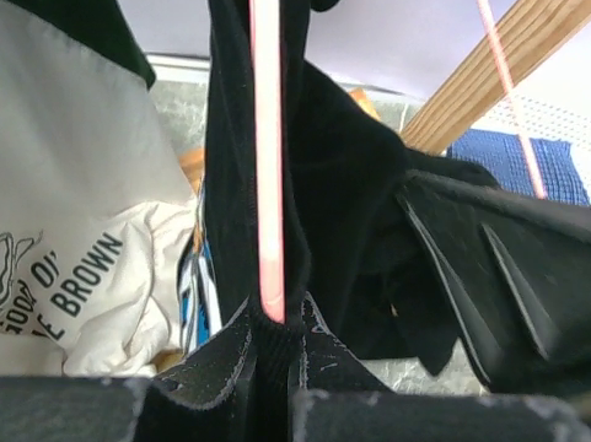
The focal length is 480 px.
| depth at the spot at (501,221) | 16 centimeters |
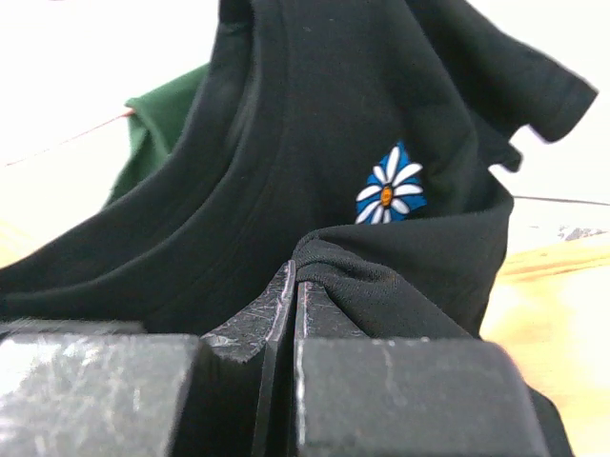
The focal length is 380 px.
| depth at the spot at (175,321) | 18 centimeters |
